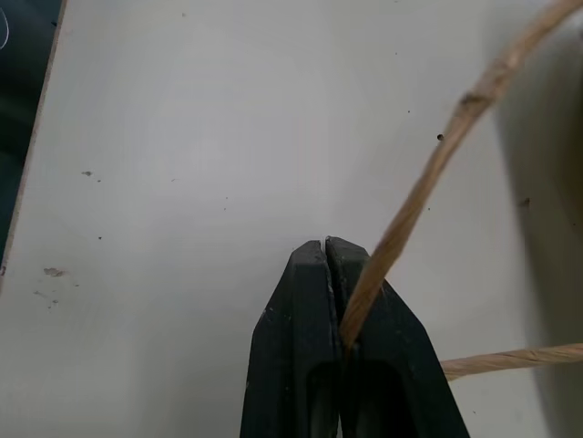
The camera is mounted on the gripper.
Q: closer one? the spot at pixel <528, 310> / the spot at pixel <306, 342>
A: the spot at pixel <306, 342>
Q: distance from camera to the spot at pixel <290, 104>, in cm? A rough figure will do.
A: approx. 12 centimetres
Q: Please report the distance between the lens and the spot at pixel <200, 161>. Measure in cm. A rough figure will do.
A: approx. 11 centimetres
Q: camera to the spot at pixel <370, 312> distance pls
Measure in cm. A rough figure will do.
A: approx. 7 centimetres
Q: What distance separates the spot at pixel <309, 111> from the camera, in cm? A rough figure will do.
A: approx. 12 centimetres
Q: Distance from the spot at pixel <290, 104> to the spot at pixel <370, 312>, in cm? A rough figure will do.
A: approx. 8 centimetres
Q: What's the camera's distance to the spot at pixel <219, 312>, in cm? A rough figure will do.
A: approx. 10 centimetres
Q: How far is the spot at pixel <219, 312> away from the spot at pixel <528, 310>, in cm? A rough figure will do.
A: approx. 10 centimetres
